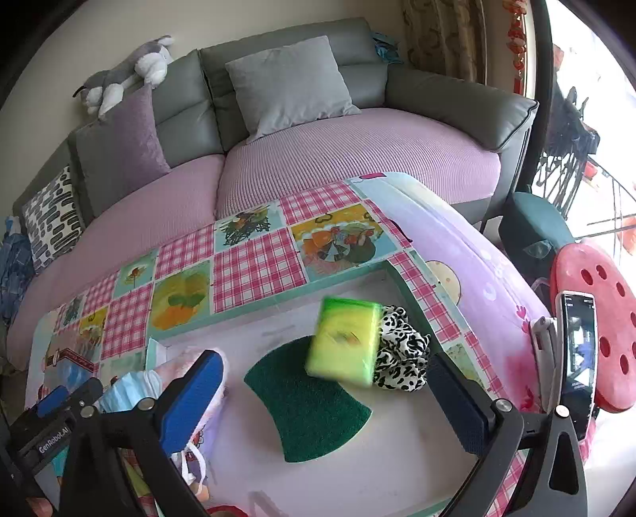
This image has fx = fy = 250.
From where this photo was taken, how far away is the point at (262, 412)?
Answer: 19.7 cm from the camera.
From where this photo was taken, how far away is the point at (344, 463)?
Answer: 15.9 cm from the camera.
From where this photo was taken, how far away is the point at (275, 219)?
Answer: 37.5 cm from the camera.
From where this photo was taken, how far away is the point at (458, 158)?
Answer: 50.5 cm from the camera.
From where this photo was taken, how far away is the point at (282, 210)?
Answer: 38.8 cm from the camera.
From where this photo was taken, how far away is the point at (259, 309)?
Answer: 24.8 cm from the camera.
